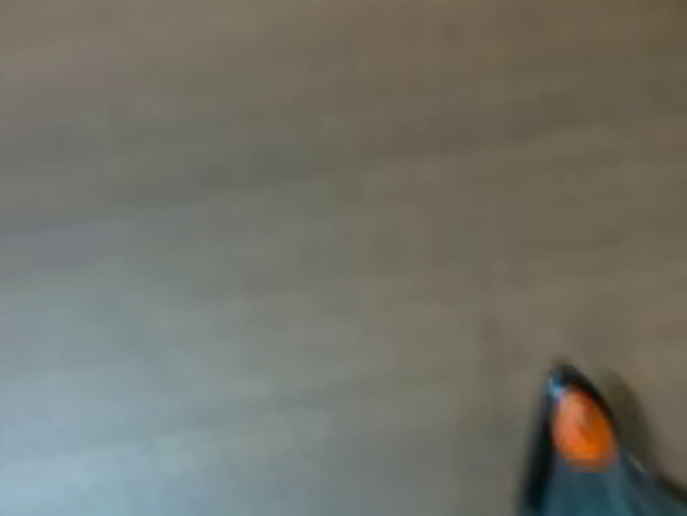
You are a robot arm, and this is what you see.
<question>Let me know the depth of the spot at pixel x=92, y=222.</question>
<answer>It's about 0.375 m away.</answer>
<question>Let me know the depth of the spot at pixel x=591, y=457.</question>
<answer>It's about 0.288 m away.</answer>
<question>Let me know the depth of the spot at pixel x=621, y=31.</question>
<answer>It's about 0.351 m away.</answer>
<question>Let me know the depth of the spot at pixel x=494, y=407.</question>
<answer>It's about 0.327 m away.</answer>
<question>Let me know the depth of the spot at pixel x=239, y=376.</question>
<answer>It's about 0.349 m away.</answer>
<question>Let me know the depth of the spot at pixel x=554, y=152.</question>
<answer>It's about 0.345 m away.</answer>
